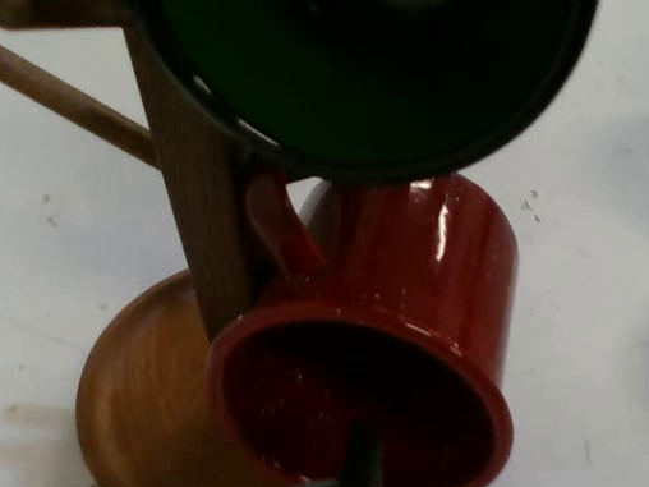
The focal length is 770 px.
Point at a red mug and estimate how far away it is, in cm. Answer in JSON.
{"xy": [380, 325], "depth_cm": 22.1}
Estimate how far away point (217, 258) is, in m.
0.255
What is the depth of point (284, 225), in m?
0.227
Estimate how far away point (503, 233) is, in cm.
27.8
